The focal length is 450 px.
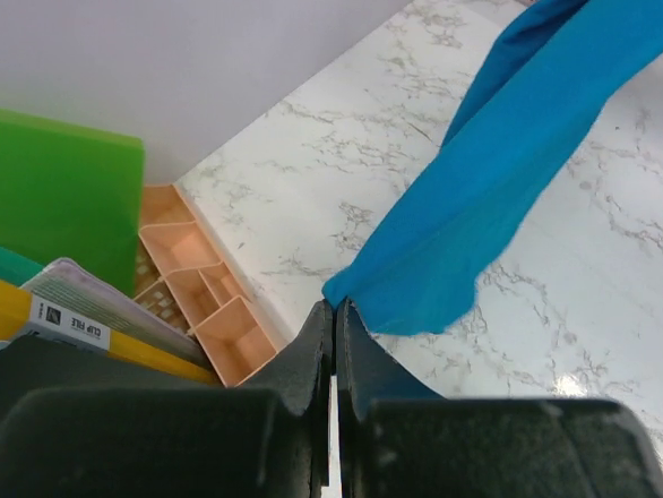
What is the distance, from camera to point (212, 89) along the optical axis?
0.620 metres

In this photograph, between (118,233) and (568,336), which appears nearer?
(568,336)

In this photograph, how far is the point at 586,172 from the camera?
543 millimetres

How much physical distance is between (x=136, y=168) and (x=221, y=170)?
15.9cm

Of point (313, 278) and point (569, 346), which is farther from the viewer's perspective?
point (313, 278)

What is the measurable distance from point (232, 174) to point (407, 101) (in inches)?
11.09

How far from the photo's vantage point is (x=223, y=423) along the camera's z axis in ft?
0.106

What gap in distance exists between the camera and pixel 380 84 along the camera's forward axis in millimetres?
676

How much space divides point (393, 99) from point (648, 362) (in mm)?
466

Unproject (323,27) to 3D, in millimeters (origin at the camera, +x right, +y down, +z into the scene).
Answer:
(-13, -330, 663)

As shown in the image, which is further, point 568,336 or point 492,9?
point 492,9

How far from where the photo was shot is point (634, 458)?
30mm

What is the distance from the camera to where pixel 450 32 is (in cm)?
68.9

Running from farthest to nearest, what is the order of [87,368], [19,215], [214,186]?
1. [214,186]
2. [19,215]
3. [87,368]

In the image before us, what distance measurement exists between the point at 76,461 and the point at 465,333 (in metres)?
0.503

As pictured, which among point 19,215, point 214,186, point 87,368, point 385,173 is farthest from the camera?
point 214,186

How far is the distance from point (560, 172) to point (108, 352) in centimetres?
53.3

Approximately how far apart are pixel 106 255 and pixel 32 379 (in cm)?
28.4

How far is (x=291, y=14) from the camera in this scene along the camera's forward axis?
24.26 inches

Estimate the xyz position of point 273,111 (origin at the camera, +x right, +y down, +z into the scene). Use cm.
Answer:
(-9.2, -21.7, 70.3)

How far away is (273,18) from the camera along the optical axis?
0.604 metres

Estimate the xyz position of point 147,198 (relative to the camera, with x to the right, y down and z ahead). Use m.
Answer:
(-0.250, -0.068, 0.606)

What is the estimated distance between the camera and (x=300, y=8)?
618 millimetres
